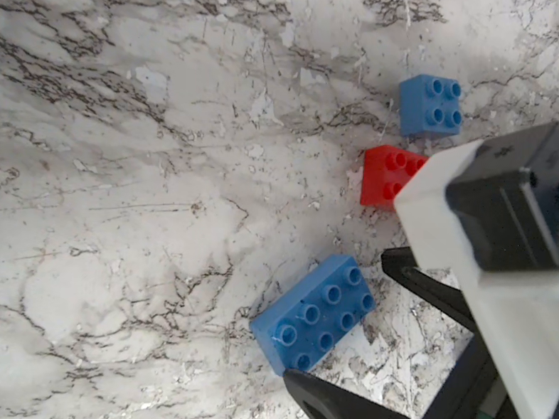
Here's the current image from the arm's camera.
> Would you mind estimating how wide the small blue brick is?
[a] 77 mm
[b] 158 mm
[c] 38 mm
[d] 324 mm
[c]
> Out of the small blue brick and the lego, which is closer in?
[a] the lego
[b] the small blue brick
[a]
